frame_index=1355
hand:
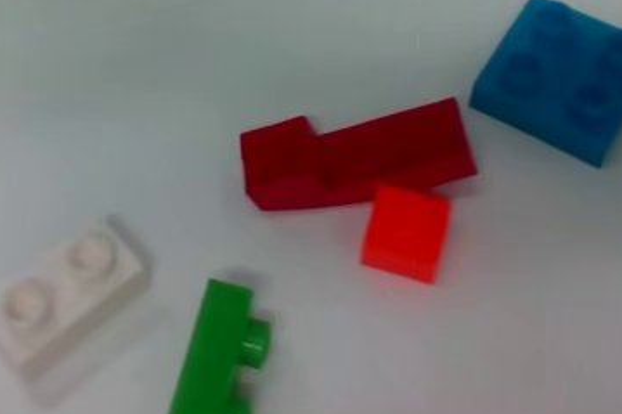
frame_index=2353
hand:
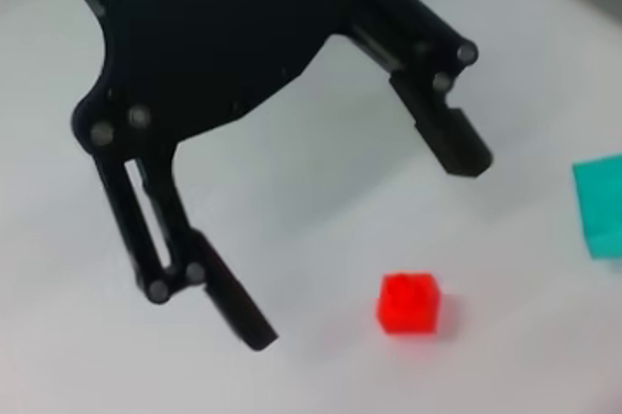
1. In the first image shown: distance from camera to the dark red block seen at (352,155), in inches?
8.9
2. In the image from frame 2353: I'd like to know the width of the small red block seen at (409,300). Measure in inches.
0.7
